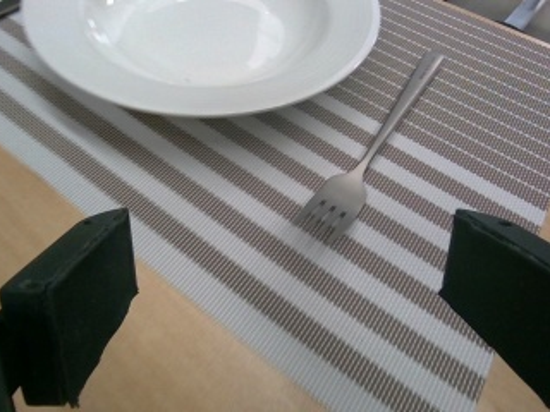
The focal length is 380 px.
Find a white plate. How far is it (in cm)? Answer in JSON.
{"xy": [181, 57], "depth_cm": 23.7}
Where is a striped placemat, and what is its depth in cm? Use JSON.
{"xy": [336, 309], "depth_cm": 16.6}
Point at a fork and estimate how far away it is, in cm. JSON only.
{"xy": [330, 210], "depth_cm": 19.2}
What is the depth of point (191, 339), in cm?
15.7
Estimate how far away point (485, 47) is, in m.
0.269
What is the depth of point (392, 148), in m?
0.216
